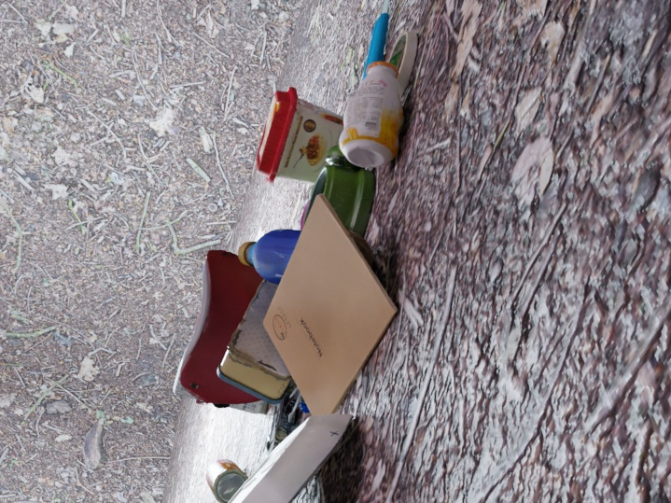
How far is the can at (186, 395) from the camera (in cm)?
133.3
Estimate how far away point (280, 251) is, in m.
0.92
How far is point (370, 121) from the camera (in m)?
0.87
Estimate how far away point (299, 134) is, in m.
1.05
